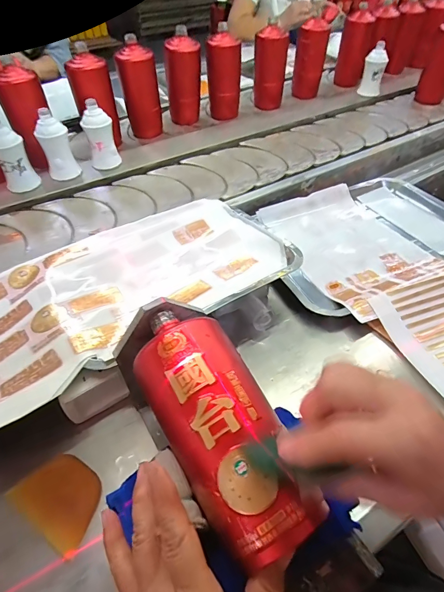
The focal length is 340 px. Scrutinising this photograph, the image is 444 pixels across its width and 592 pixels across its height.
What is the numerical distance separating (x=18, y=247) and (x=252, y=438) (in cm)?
51.2

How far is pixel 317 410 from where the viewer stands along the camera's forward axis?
20.7 centimetres

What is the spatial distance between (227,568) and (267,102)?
1033 mm

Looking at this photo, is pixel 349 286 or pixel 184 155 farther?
pixel 184 155

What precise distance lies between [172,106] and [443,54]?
0.739 meters

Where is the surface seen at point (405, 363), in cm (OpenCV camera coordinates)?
(21.7, 7.9, 40.7)

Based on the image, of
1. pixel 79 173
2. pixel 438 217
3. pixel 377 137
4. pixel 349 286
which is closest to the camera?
pixel 349 286

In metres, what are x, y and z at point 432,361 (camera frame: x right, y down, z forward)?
(0.245, 0.076, 0.400)

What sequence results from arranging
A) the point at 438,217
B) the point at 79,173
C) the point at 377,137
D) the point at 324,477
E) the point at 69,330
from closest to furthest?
1. the point at 324,477
2. the point at 69,330
3. the point at 438,217
4. the point at 79,173
5. the point at 377,137

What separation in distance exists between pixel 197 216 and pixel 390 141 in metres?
0.549

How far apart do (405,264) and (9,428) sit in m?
0.562

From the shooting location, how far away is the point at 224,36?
31.25 inches

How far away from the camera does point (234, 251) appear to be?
487 mm

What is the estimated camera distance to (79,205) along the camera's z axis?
0.627 metres

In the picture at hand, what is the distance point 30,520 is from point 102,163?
60.8 centimetres

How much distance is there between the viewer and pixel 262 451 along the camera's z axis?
0.753 ft

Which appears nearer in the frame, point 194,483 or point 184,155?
point 194,483

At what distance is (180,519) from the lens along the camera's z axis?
21.0 centimetres

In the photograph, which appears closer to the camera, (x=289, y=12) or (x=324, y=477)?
(x=324, y=477)

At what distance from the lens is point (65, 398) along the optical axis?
1.129 ft

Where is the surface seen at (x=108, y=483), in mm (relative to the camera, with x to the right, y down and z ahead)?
(-108, 179, 328)

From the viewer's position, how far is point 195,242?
50.8 centimetres

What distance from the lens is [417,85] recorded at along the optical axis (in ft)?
3.355
